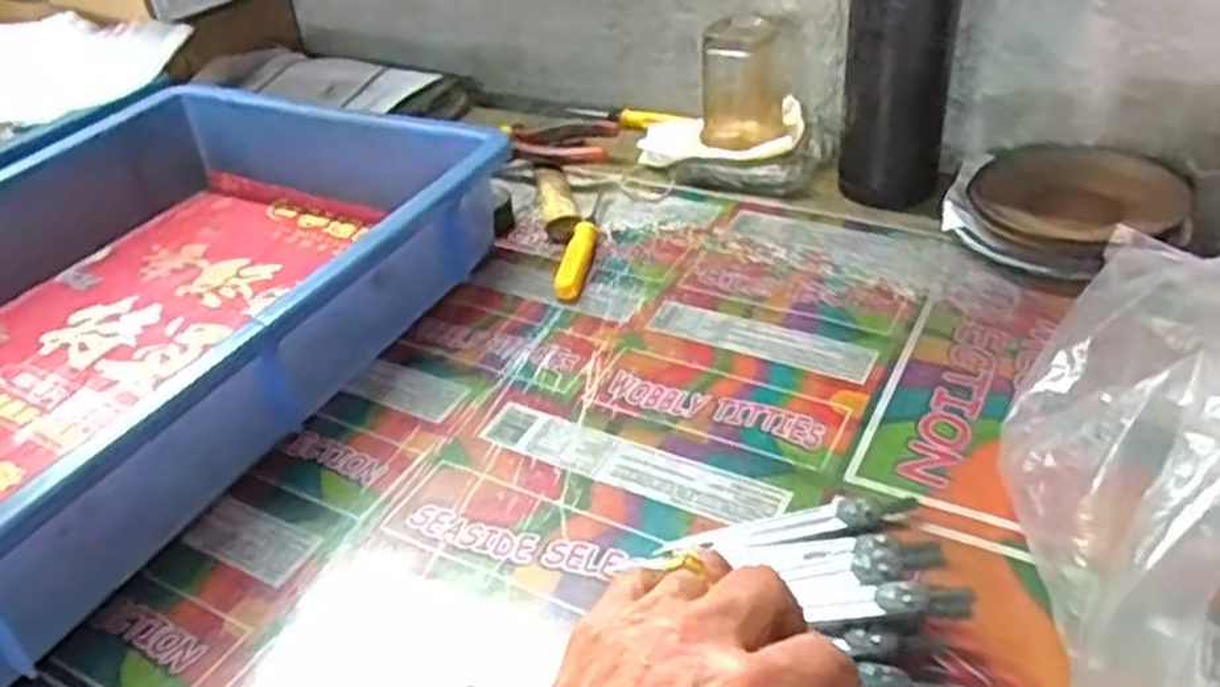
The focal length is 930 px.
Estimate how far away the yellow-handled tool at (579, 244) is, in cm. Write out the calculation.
Opposite edges: (598, 199), (562, 301)
Real size across the line of sight ≈ 6.9 cm
Apparent size = sqrt((598 - 562)^2 + (301 - 199)^2) = 108 px
Depth = focal length * real size / apparent size = 930 * 6.9 / 108 = 59.4 cm
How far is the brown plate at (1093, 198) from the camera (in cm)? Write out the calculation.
Opposite edges: (966, 193), (1192, 205)
Real size across the line of sight ≈ 13.5 cm
Apparent size = sqrt((1192 - 966)^2 + (205 - 193)^2) = 226 px
Depth = focal length * real size / apparent size = 930 * 13.5 / 226 = 55.6 cm
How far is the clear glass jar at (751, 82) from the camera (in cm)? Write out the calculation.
Opposite edges: (746, 13), (745, 150)
Real size across the line of sight ≈ 9.6 cm
Apparent size = sqrt((746 - 745)^2 + (150 - 13)^2) = 137 px
Depth = focal length * real size / apparent size = 930 * 9.6 / 137 = 65.2 cm
